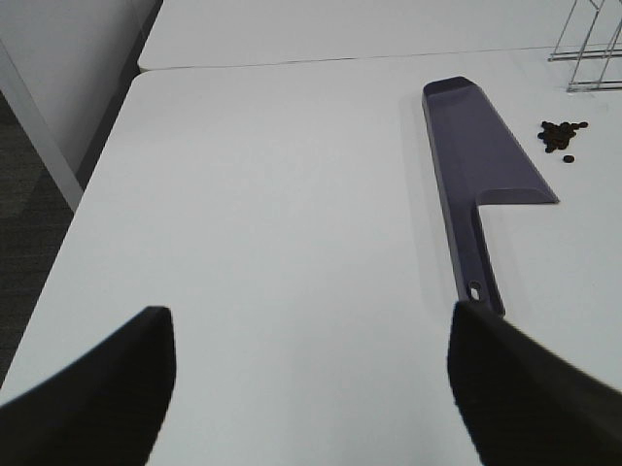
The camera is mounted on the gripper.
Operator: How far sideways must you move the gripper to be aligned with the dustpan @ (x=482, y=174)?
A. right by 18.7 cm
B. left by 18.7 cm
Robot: A.
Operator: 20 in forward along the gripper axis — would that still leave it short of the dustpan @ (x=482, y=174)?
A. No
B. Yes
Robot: A.
